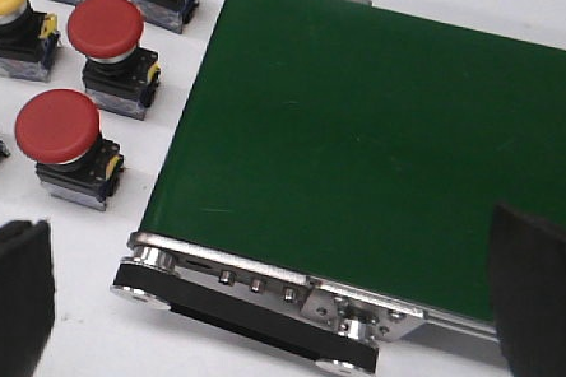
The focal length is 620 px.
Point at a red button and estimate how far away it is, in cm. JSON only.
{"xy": [58, 122], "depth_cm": 29.0}
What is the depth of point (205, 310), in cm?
26.5
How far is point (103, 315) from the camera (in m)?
0.323
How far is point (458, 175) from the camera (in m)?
0.293
